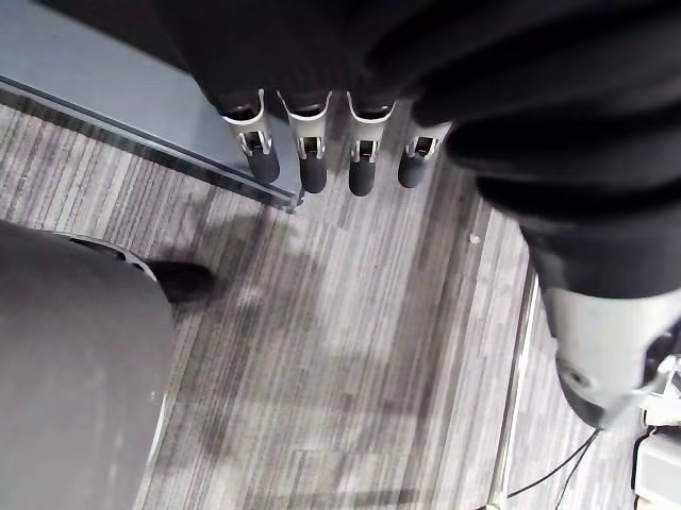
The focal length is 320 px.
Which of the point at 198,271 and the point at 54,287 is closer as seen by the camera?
the point at 54,287

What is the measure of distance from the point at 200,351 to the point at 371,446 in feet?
1.405

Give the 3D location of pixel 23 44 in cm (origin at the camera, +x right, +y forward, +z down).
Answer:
(-37.2, 35.8, -25.2)

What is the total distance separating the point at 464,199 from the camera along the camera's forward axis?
2.775 ft

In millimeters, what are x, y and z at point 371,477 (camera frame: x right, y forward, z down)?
(48, 723, 474)

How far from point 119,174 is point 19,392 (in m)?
0.508

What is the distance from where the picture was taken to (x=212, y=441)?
587mm

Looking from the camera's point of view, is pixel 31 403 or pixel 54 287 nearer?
pixel 31 403

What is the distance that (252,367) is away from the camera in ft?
2.018

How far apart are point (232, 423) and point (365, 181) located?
0.590 metres

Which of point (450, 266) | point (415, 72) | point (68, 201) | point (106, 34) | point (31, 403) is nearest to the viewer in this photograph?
point (415, 72)

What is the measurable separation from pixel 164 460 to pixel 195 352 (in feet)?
0.615

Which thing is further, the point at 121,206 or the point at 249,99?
the point at 121,206

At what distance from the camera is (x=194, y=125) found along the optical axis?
0.439m

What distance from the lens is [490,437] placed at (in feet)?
2.903

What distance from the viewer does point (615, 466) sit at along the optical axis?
3.814ft

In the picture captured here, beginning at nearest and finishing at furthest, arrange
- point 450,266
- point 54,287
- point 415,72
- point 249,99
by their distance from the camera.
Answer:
point 415,72 → point 249,99 → point 54,287 → point 450,266

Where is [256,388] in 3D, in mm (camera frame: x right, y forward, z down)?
(-178, 618, 236)

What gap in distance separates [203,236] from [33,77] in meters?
0.288

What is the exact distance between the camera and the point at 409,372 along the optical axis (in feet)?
2.516

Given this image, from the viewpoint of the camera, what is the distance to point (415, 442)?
775mm

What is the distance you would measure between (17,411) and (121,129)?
395 millimetres

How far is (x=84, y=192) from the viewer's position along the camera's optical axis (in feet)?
1.655
